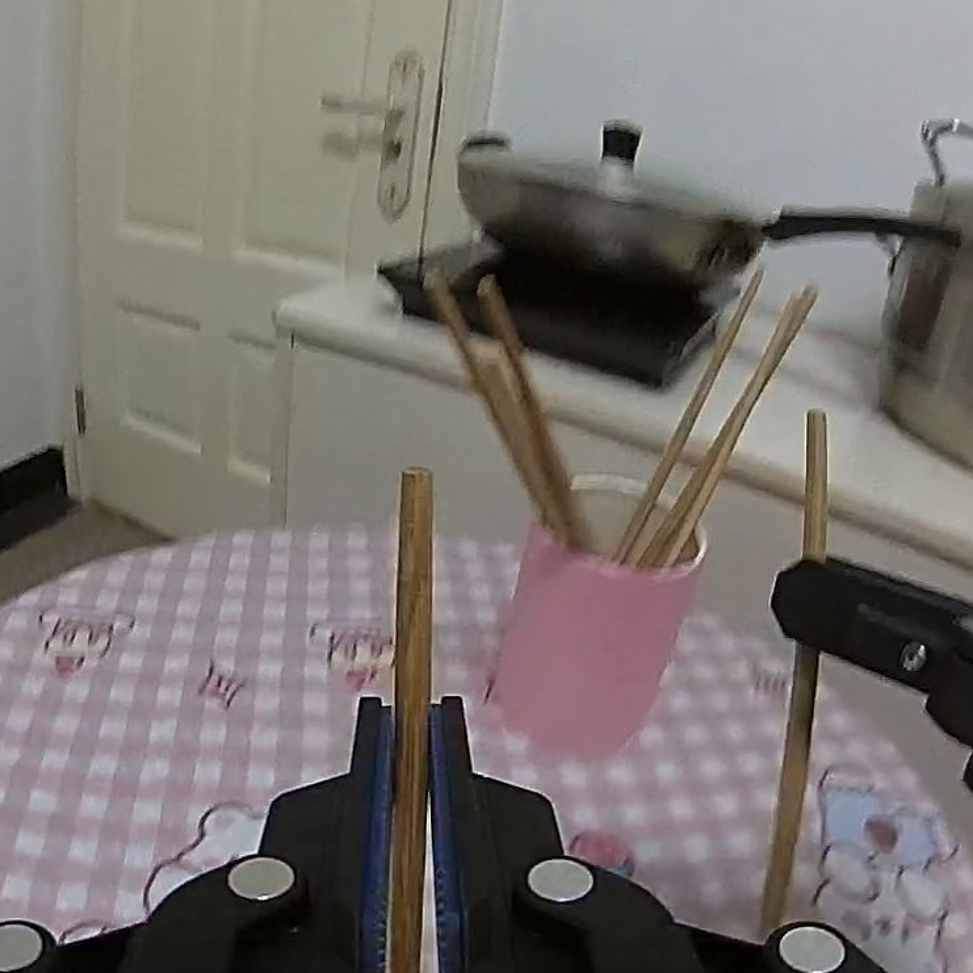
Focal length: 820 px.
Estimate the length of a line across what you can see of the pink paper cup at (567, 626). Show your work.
Real size ≈ 7.7 cm
Edge pixels: (509, 611), (671, 653)
Size in pixels = sqrt((671 - 509)^2 + (653 - 611)^2) = 167 px
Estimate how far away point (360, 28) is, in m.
1.036
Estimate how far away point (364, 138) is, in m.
1.112
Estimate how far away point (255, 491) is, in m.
1.533
